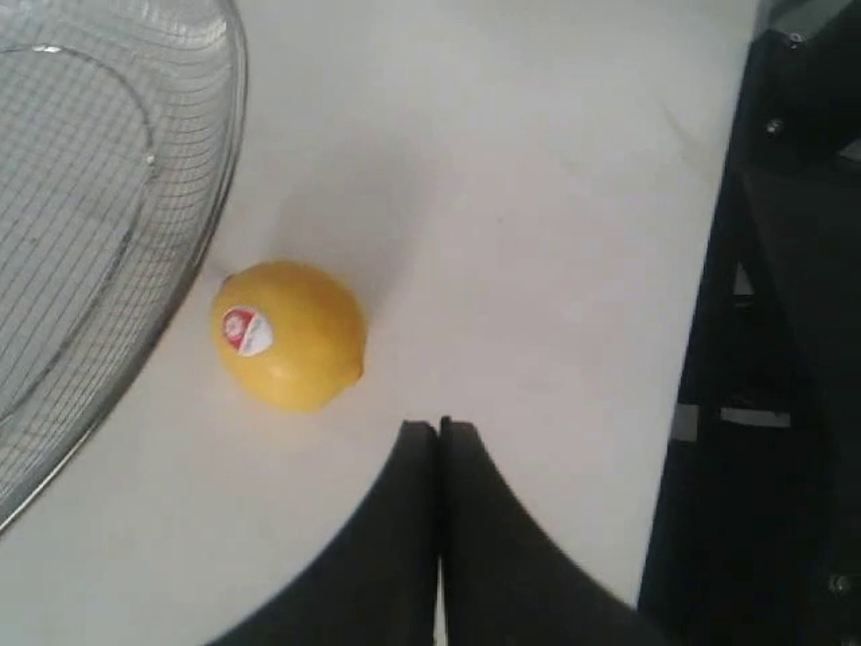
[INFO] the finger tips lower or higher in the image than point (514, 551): higher
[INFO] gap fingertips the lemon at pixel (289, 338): 13.6 centimetres
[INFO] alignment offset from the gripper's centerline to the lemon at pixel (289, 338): left: 5.3 centimetres and down: 2.9 centimetres
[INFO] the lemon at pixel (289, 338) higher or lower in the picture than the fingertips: higher
